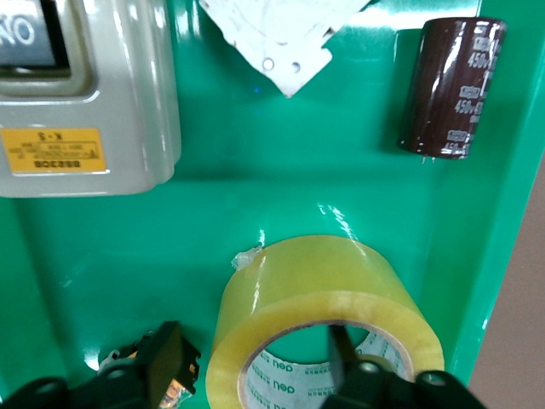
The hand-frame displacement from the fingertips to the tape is 27 mm right, 31 mm up and 22 mm back.
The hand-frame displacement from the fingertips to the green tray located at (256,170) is 1 mm right, 80 mm up and 2 mm forward.
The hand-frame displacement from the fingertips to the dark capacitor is 78 mm right, 112 mm up and 29 mm back.
